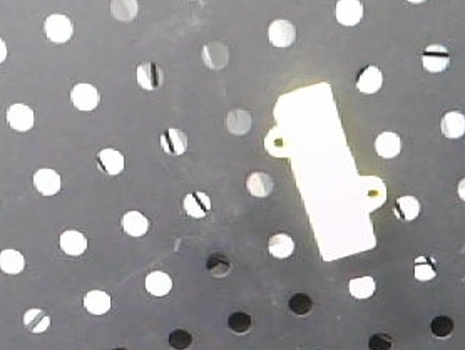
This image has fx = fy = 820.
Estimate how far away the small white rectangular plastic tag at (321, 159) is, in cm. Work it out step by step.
Real size ≈ 3.9 cm
Opposite edges: (288, 94), (367, 250)
Size in pixels = √((367 − 288)² + (250 − 94)²) = 175 px
Depth = focal length × real size ÷ size in pixels = 820 × 3.9 ÷ 175 = 18.3 cm
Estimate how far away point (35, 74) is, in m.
0.185
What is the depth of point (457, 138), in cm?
18.8
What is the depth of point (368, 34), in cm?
18.3
